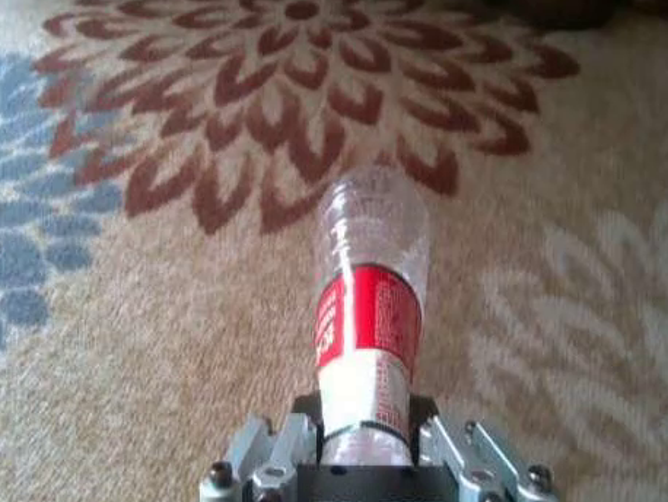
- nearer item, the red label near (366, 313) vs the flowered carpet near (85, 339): The red label
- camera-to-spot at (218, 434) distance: 26 cm
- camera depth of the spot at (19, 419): 27 cm
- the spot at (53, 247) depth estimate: 34 cm
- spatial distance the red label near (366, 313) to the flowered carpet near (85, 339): 20 cm
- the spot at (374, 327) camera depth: 18 cm
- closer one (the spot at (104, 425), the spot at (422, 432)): The spot at (422, 432)
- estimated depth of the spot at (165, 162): 39 cm
